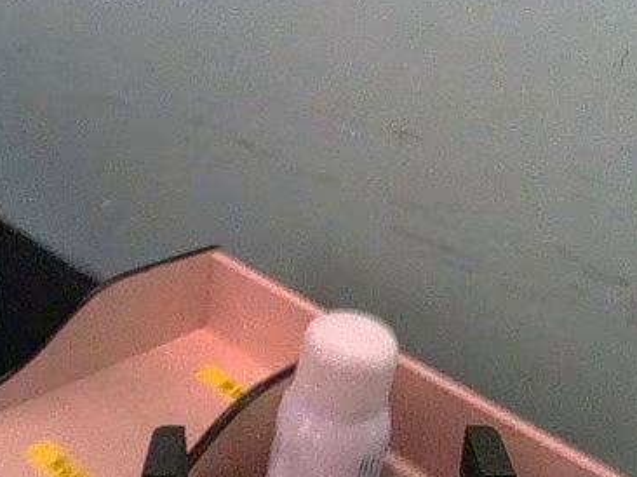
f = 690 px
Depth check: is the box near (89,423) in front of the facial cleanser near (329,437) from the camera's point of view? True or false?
False

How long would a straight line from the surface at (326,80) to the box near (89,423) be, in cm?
~24.1 cm

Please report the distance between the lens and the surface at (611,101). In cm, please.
~33.2 cm

